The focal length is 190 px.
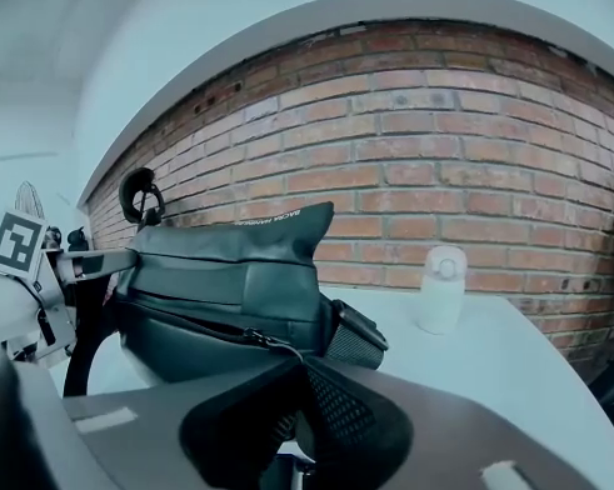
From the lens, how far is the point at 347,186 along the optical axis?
433 millimetres

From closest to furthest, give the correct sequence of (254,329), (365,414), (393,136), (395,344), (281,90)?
1. (365,414)
2. (254,329)
3. (395,344)
4. (393,136)
5. (281,90)

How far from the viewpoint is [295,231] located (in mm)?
150

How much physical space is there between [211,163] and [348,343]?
0.668m

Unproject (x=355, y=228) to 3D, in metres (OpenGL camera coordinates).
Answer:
(0.116, 0.041, -0.442)

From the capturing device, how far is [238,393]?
6.1cm

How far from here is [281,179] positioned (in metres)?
0.491

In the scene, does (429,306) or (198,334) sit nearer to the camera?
(198,334)

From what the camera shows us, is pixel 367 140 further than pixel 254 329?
Yes

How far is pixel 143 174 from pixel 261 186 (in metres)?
0.404

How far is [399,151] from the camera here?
376 mm

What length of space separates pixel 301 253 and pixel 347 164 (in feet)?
1.189

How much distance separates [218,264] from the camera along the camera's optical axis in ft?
0.508

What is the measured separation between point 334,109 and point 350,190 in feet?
0.678

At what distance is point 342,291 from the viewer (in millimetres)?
464

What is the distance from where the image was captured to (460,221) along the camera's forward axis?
0.349 meters

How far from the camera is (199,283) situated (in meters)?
0.151

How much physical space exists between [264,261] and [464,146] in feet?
1.556

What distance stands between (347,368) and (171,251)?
0.693 ft

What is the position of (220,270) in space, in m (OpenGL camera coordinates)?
(-0.073, -0.021, -0.149)

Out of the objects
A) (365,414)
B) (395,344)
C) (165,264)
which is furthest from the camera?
(395,344)

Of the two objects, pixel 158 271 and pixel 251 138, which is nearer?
pixel 158 271

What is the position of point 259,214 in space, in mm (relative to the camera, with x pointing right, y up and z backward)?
(-136, 90, -534)
